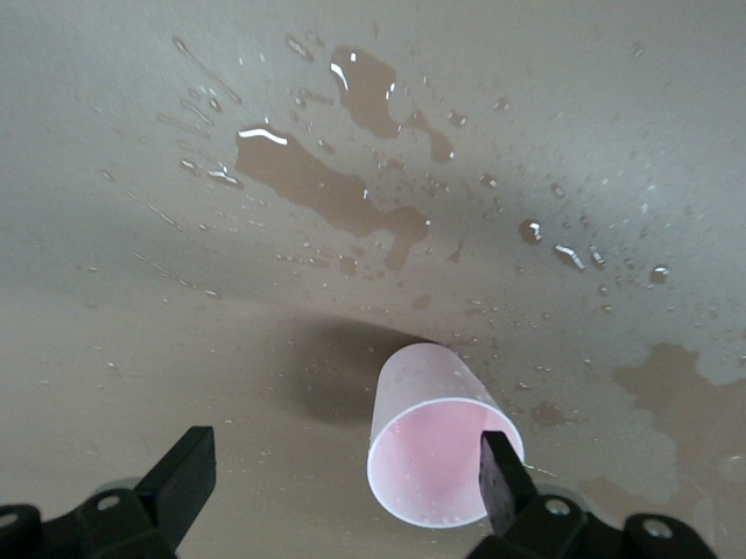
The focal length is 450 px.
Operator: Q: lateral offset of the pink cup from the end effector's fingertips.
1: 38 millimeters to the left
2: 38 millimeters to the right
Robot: 2
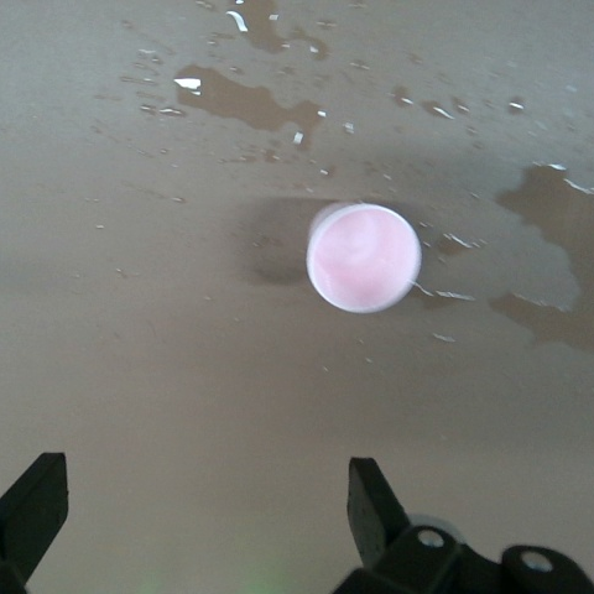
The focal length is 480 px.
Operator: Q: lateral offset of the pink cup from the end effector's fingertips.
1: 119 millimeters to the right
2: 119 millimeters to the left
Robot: 1
